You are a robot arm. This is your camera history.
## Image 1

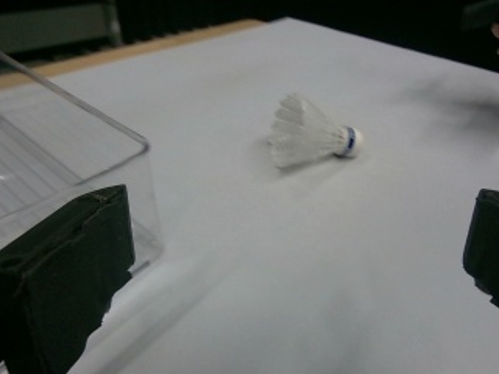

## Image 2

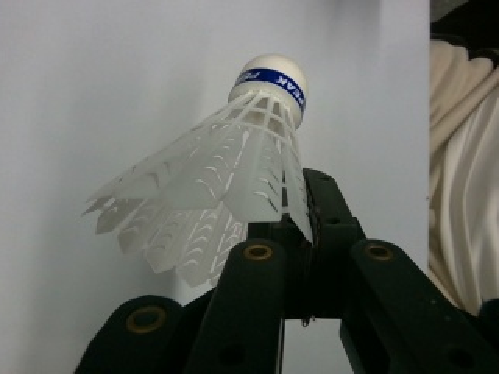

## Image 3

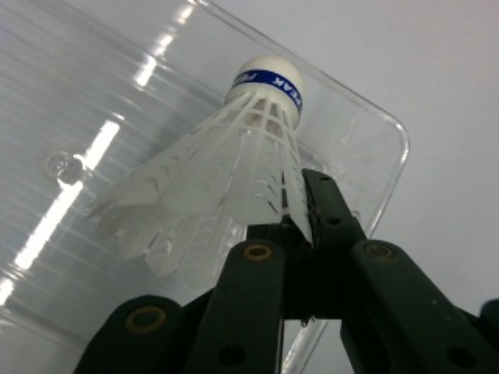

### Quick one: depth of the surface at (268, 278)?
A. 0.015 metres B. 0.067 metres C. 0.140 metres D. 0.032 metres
B

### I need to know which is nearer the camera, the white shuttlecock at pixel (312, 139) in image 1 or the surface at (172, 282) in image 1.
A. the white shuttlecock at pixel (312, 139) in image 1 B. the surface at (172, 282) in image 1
B

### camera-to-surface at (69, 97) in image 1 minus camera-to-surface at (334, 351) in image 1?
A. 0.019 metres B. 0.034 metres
B

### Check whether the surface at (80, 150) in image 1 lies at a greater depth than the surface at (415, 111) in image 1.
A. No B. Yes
A

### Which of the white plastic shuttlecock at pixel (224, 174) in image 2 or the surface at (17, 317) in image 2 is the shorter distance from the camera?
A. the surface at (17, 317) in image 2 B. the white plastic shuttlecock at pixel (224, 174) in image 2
B

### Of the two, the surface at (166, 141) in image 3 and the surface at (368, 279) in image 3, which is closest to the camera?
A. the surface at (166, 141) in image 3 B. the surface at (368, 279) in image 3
B

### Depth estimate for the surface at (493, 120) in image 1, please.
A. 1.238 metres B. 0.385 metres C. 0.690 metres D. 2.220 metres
B

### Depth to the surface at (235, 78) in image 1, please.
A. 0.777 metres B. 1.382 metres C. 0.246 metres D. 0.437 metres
D

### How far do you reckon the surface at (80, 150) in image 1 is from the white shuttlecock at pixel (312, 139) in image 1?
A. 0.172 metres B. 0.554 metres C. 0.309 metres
A

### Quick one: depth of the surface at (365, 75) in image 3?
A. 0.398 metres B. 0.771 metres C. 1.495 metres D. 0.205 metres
D

